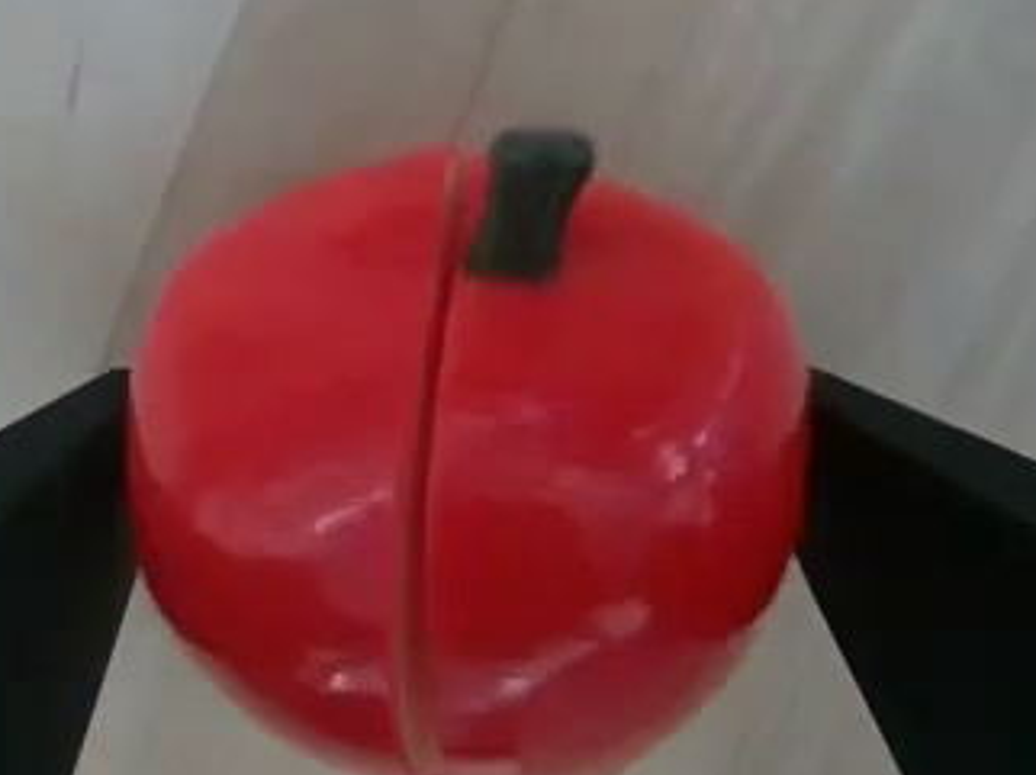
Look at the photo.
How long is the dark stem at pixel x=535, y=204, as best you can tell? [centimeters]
about 1.2 cm
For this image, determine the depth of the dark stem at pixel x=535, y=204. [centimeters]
about 8.2 cm
